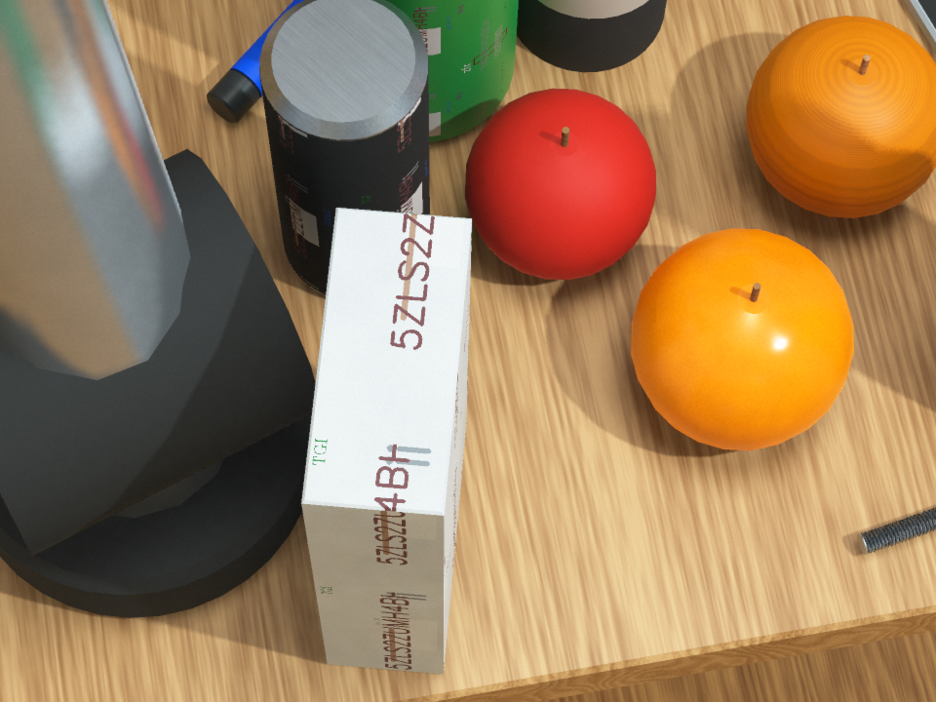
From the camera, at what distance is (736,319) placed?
0.82 m

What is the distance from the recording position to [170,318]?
0.74 meters

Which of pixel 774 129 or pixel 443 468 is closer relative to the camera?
pixel 443 468

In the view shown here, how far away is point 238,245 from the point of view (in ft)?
2.45

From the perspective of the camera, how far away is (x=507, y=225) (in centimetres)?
85.3

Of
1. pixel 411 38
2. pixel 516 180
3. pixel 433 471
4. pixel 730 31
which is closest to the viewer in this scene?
pixel 433 471

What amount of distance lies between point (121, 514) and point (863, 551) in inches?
9.93

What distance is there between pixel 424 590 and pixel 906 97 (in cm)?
25.1

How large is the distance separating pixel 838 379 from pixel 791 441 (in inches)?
1.88

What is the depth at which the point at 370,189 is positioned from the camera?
0.81 m

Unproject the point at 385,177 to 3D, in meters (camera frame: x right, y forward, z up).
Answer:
(-0.027, 0.803, 0.056)

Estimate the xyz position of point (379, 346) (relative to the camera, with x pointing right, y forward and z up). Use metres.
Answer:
(-0.025, 0.701, 0.001)

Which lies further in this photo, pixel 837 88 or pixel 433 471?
pixel 837 88

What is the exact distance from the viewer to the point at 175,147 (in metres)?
0.91

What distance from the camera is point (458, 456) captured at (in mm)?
798

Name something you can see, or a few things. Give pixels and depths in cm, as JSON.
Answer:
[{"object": "box", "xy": [389, 437], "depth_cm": 69.1}]

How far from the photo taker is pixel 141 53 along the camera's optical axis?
36.58 inches

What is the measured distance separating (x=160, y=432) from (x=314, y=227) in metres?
0.12
